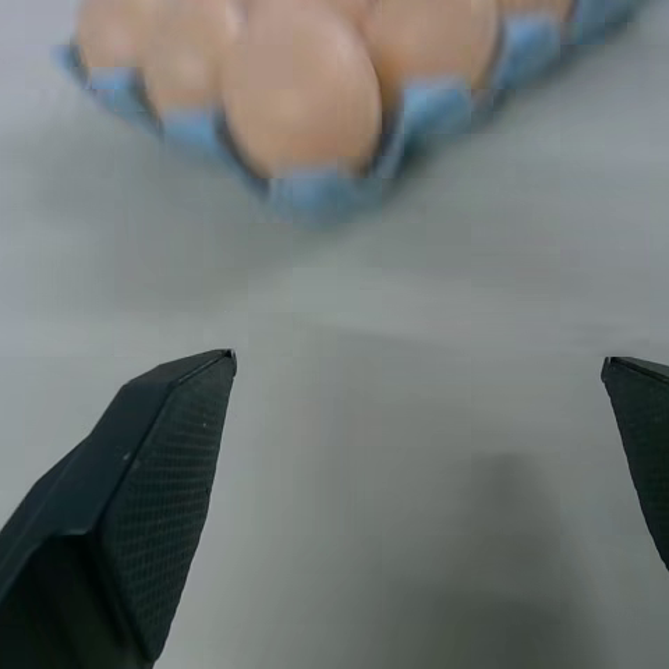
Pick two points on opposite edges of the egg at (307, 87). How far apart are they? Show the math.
Physical span ~ 4.1 cm
Endpoints: (223, 92), (377, 84)
Apparent span = sqrt((377 - 223)**2 + (92 - 84)**2) = 154 px
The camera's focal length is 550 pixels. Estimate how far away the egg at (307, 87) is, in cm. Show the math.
Distance from the camera = focal length * physical span / apparent span = 550 * 4.1 / 154 = 14.6 cm
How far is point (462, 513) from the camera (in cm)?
9.6
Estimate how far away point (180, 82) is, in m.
0.152
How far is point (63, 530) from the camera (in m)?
0.055
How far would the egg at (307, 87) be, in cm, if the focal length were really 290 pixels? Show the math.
Distance from the camera = focal length * physical span / apparent span = 290 * 4.1 / 154 = 7.7 cm
